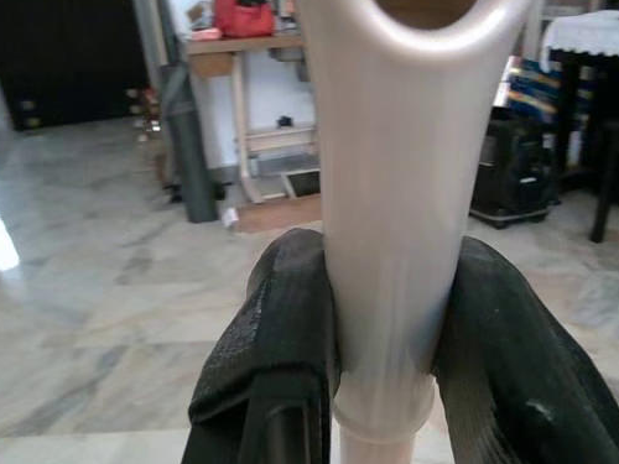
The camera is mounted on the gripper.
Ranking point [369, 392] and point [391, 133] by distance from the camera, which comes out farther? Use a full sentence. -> Comparing point [369, 392] with point [391, 133], the object at greater depth is point [369, 392].
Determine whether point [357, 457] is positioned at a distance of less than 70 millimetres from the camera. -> No
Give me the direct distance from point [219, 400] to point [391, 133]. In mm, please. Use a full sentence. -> The distance separating point [219, 400] and point [391, 133] is roughly 39 millimetres.
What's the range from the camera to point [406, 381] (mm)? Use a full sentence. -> The distance between the lens and point [406, 381] is 88 millimetres.
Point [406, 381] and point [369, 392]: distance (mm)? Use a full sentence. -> Measured point to point, point [406, 381] and point [369, 392] are 7 millimetres apart.
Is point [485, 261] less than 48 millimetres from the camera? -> No
